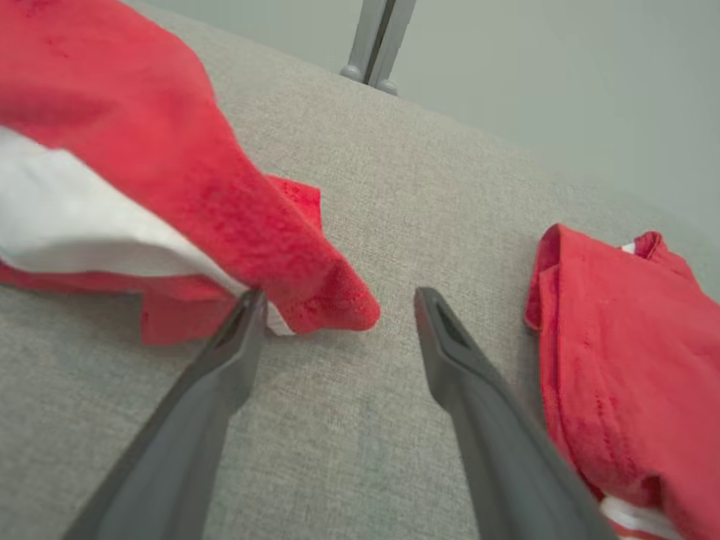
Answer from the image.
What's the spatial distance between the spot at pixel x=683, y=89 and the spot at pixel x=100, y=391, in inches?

32

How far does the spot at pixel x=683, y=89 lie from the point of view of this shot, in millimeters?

585

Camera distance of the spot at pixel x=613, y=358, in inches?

6

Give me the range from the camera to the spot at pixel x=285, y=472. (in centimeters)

12

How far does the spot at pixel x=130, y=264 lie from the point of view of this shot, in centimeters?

8

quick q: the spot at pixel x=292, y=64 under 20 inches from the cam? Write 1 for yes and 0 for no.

1

